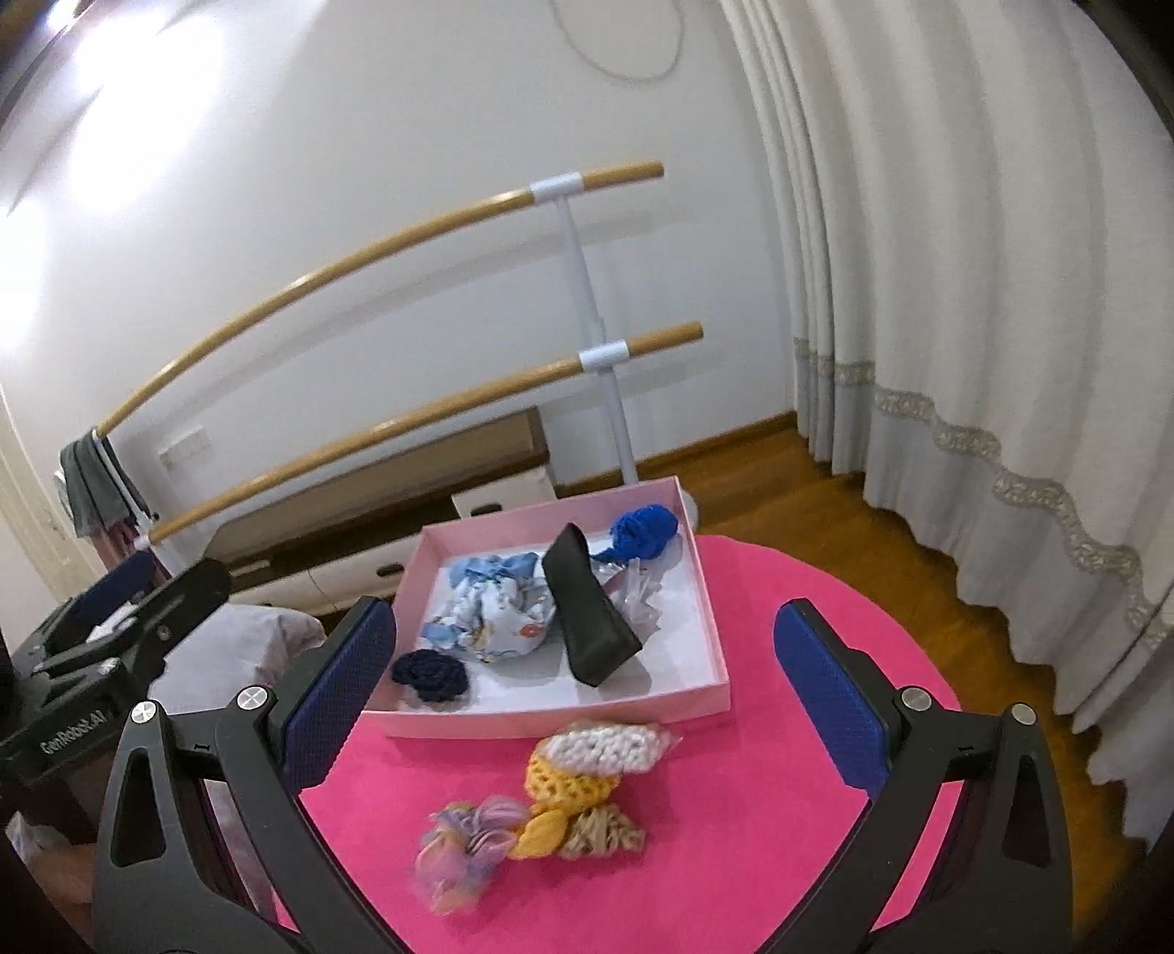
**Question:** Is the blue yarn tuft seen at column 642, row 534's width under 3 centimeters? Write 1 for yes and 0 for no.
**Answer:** 0

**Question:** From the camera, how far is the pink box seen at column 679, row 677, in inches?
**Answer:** The pink box seen at column 679, row 677 lies at roughly 12.3 inches from the camera.

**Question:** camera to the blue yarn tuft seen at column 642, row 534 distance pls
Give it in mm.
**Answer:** From the viewpoint of this photo, the blue yarn tuft seen at column 642, row 534 is 390 millimeters away.

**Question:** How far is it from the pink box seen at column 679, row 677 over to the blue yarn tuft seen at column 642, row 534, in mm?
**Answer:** Going straight from the pink box seen at column 679, row 677 to the blue yarn tuft seen at column 642, row 534 covers 129 millimeters.

